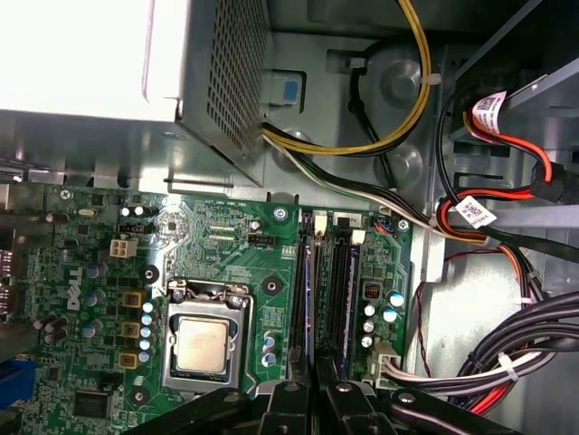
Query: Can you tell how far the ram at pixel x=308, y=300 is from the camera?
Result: approx. 7.1 inches
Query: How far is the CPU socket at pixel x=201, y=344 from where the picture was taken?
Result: approx. 8.3 inches
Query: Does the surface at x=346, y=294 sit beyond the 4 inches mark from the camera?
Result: yes
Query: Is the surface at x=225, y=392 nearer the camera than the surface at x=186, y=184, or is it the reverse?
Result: the surface at x=225, y=392
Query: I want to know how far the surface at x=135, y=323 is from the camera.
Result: approx. 8.3 inches
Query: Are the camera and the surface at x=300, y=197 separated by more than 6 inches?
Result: yes
